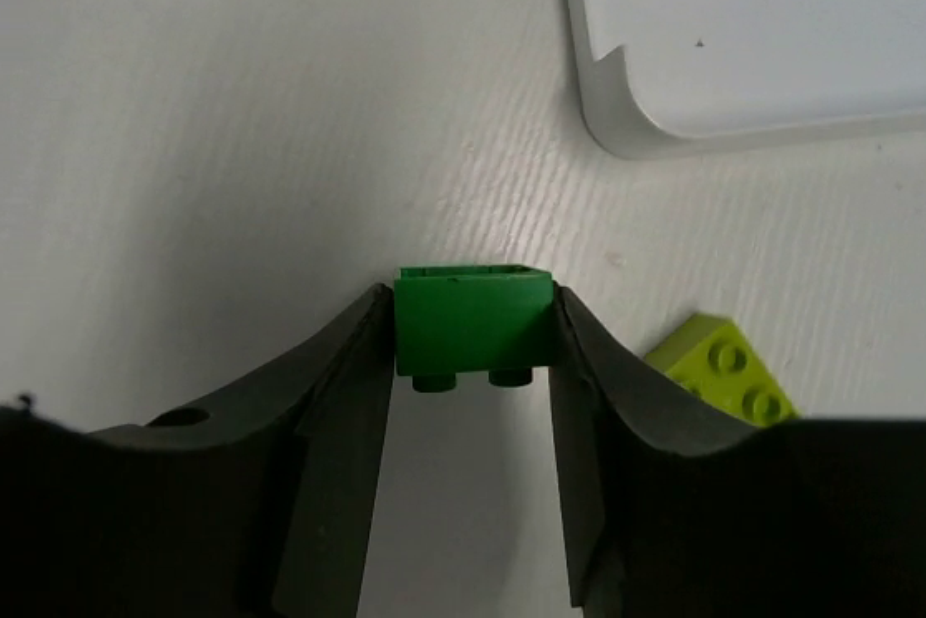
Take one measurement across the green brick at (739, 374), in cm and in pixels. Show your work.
Actual span: about 3.7 cm
Edges: (675, 333), (795, 410)
Span in pixels = sqrt((795 - 675)^2 + (410 - 333)^2) = 143 px
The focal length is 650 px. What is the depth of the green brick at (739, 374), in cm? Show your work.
Distance from the camera = focal length * actual span / span in pixels = 650 * 3.7 / 143 = 16.8 cm
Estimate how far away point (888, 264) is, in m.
0.203
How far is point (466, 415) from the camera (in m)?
0.180
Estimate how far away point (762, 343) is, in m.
0.195
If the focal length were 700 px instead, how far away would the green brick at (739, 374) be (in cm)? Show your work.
Distance from the camera = focal length * actual span / span in pixels = 700 * 3.7 / 143 = 18.1 cm
